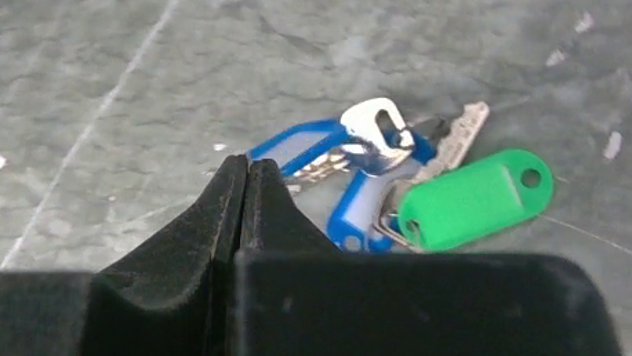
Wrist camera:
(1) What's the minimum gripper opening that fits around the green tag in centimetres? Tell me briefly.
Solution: It measures about 2.1 cm.
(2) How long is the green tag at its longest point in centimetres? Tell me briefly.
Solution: My estimate is 4.9 cm.
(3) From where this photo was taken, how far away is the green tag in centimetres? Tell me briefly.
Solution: About 18.5 cm from the camera.
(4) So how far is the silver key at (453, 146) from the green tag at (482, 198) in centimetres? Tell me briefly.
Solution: roughly 1.8 cm
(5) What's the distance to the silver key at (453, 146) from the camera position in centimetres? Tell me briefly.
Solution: That's 19.2 cm.
